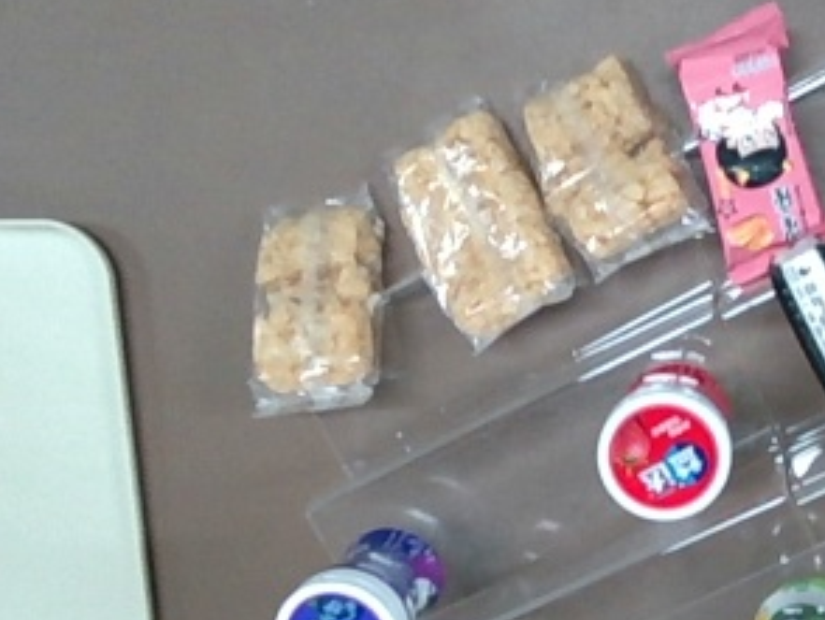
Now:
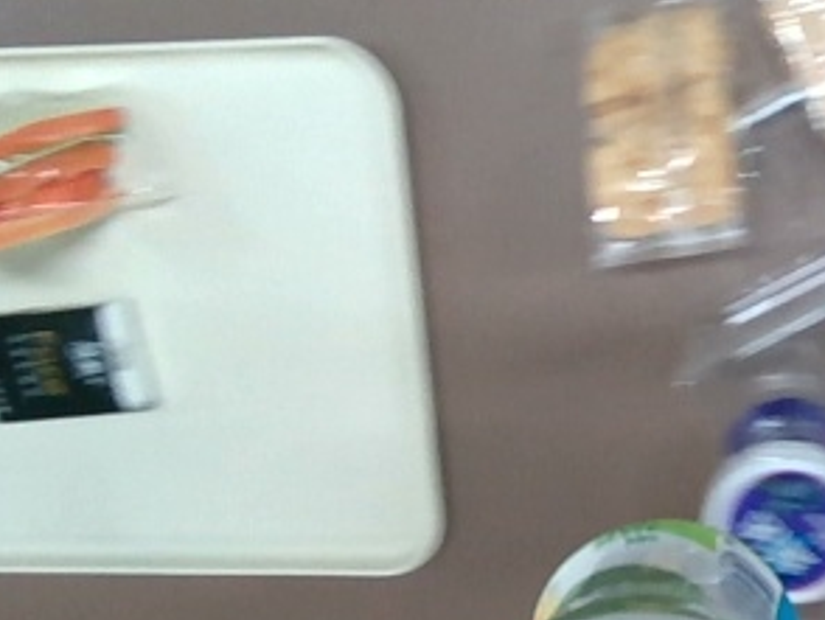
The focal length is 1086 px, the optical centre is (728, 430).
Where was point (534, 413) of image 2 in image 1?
[230, 531]
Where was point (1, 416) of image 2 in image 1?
out of view
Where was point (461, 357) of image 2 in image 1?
[168, 482]
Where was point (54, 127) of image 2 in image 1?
out of view
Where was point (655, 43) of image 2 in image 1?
[311, 236]
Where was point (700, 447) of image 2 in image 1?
hidden
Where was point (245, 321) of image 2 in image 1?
out of view
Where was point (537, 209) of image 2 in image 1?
[230, 361]
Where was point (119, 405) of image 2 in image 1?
out of view
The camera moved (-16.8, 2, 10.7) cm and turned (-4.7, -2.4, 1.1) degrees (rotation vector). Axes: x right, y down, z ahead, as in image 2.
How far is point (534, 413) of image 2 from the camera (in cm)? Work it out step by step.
Same point in image 1: (230, 531)
Lens distortion: small
Corrected for the turn = (230, 531) rotated by (4.7, 2.4, -1.1) degrees = (287, 449)
Disparity in x = 287 - 534 = -247 px
Pixels from centre = 287 - 728 = -441 px
Depth = (focal length · move right - pixels from centre · move ahead) / disparity = (1086 · (-16.8) - (-441) · 10.7) / (-247) = (-18244.8 - (-4718.7)) / (-247) = -13526.1 / (-247) = 54.8 cm
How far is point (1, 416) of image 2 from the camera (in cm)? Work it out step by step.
Same point in image 1: out of view, so can't triangulate
Depth by eye ≈ 53.0 cm
